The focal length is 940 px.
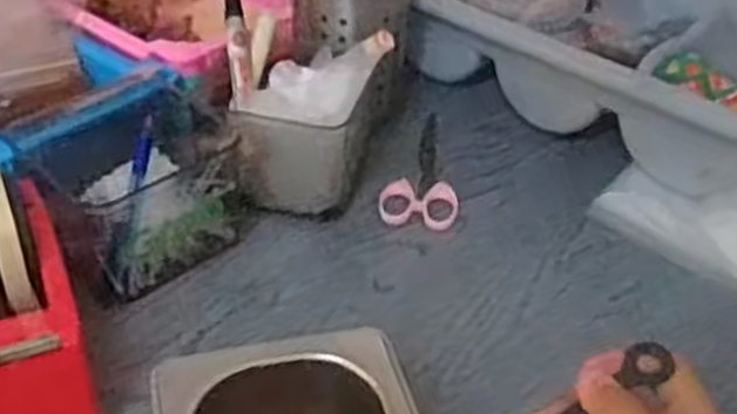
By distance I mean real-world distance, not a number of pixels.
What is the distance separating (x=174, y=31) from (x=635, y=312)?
45.9 centimetres

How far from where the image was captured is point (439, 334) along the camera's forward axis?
600 millimetres

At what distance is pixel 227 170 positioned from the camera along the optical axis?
62.7 centimetres

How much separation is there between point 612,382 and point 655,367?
26mm

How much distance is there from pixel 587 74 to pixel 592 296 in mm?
163

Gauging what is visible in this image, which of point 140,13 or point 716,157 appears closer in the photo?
point 716,157

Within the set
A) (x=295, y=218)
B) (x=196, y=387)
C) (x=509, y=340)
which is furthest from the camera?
(x=295, y=218)

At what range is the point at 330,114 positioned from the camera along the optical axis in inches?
24.85

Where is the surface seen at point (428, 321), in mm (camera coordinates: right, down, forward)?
(39, 74, 607)

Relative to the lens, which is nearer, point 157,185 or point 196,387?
point 196,387

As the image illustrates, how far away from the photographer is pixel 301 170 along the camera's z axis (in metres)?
0.65

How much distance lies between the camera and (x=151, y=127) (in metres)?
0.67

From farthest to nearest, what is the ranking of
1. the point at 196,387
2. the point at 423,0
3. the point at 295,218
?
the point at 423,0 > the point at 295,218 > the point at 196,387

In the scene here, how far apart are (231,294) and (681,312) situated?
29.6 cm

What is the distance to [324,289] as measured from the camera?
62.1 cm

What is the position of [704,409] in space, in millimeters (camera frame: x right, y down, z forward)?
(140, 84, 385)

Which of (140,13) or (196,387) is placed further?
(140,13)

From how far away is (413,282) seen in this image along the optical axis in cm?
63.5

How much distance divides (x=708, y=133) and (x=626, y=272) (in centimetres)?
11.3

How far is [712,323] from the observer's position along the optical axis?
0.61m

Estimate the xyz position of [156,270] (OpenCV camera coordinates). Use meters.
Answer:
(-0.138, 0.041, 0.622)

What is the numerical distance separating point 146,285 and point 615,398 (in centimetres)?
34.1

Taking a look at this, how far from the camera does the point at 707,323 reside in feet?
2.00
